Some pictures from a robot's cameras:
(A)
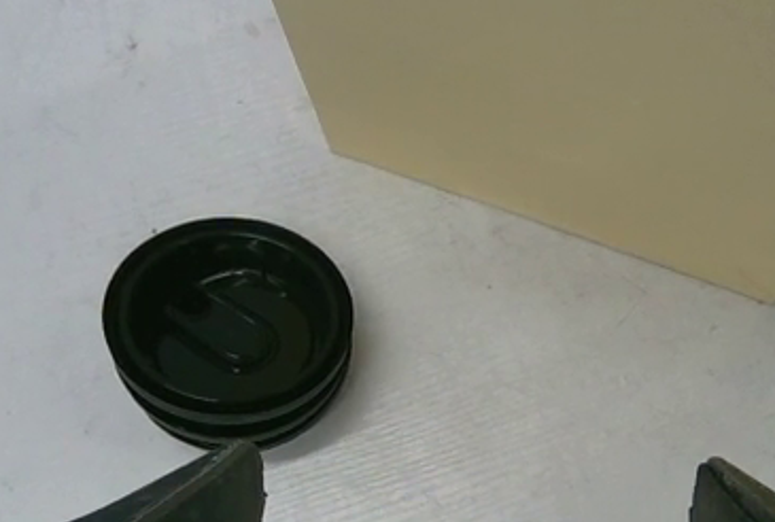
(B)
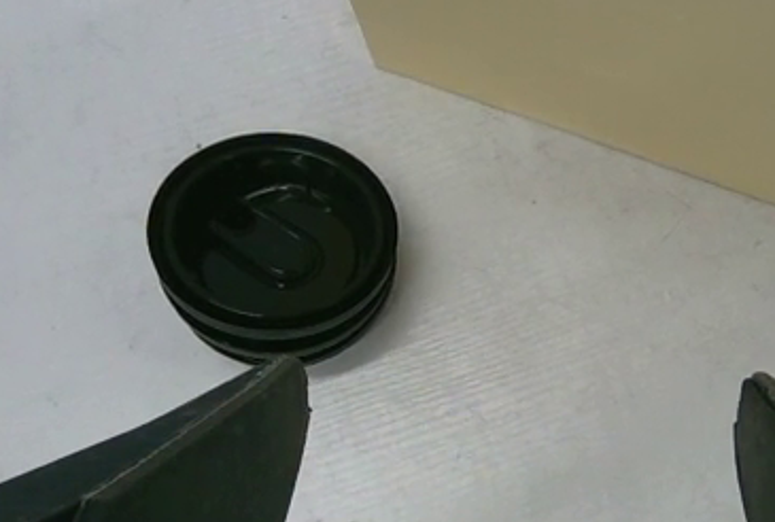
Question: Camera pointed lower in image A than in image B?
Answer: No

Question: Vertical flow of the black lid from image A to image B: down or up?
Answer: Up

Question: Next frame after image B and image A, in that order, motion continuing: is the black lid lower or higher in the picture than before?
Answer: Lower

